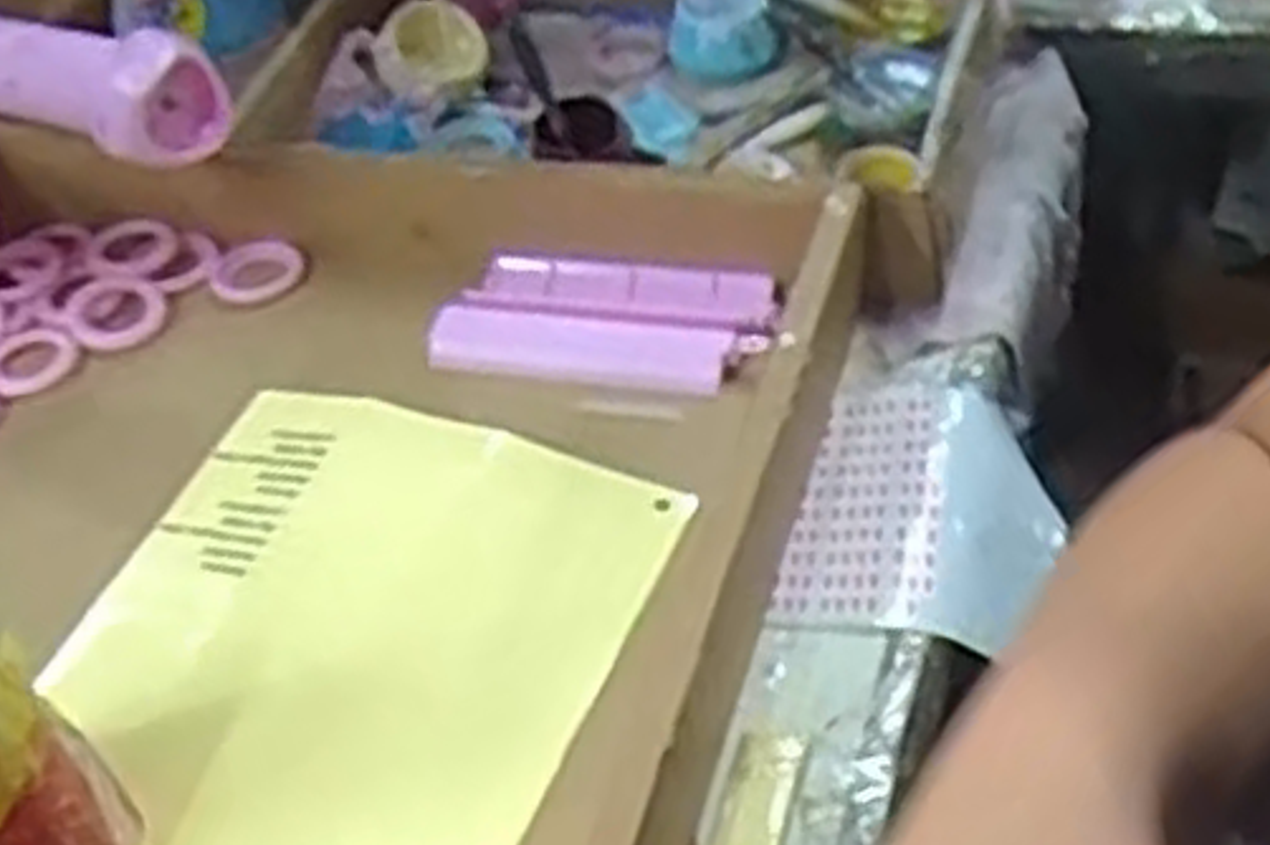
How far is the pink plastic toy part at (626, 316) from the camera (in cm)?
60.6
